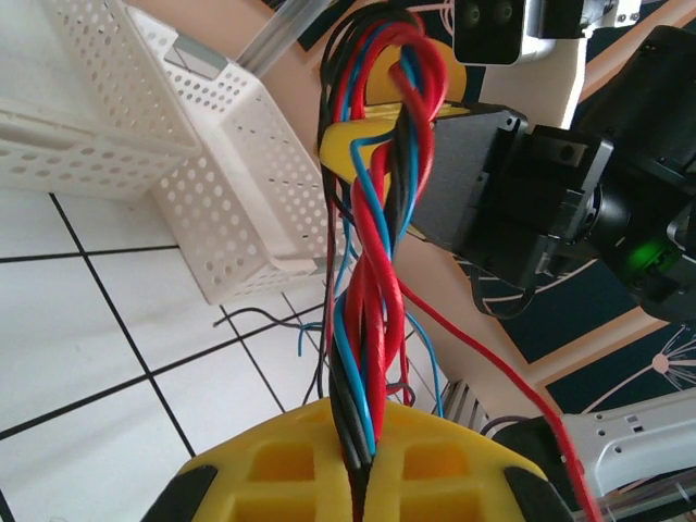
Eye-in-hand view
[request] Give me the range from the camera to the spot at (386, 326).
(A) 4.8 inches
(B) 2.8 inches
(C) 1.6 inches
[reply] (B)
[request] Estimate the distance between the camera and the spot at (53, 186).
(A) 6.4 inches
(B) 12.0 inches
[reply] (B)
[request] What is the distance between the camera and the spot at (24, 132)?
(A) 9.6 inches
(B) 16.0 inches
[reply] (A)
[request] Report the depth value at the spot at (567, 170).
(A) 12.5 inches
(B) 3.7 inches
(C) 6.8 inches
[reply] (C)
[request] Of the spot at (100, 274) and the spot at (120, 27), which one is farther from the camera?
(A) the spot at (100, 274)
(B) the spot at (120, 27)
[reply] (B)
